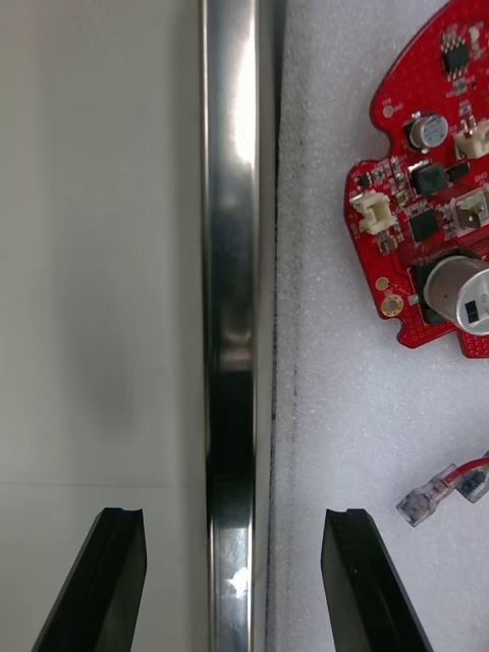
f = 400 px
measured depth of the bare table at (91, 254): 4.4 inches.
distance camera to the point at (317, 644): 5.5 inches.
the point at (302, 496) observed depth: 4.9 inches.
